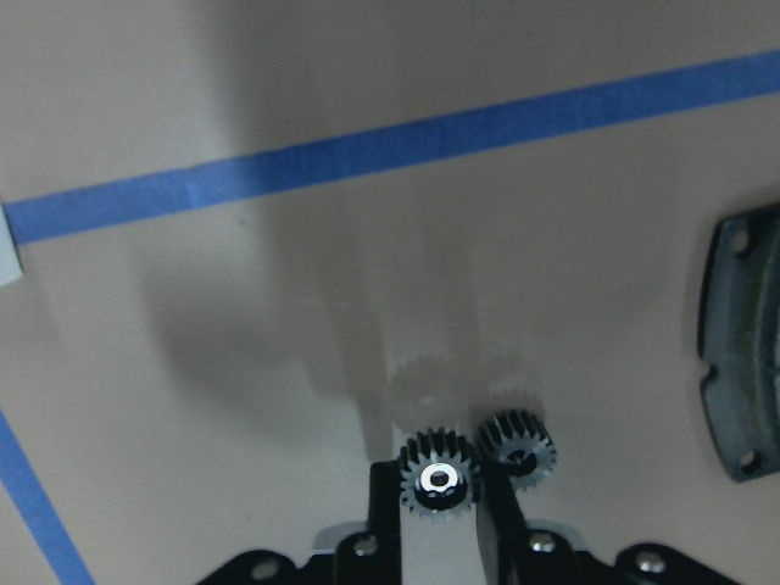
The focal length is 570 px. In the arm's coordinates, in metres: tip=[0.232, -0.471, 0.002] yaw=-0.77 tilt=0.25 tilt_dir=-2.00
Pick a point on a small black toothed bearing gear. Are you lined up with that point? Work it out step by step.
Small black toothed bearing gear: pixel (436, 460)
Spot straight below the gripper: (437, 497)
Gap right in the image: about -0.001 m
Gap up in the image: about 0.016 m
Image right, in the arm's axes = (cos(yaw), sin(yaw)) = (cos(-0.77), sin(-0.77)) = (0.718, -0.696)
Image up, in the arm's axes = (-sin(yaw), cos(yaw)) = (0.696, 0.718)
Move = gap right * image right + gap up * image up = -0.001 * (0.718, -0.696) + 0.016 * (0.696, 0.718) = (0.010, 0.012) m
New position = tip + move = (0.232, -0.471) + (0.010, 0.012) = (0.242, -0.459) m
Length of the move = sqrt(0.010^2 + 0.012^2) = 0.016 m
Lined up (within 0.02 m)? 0.016 < 0.02, so yes
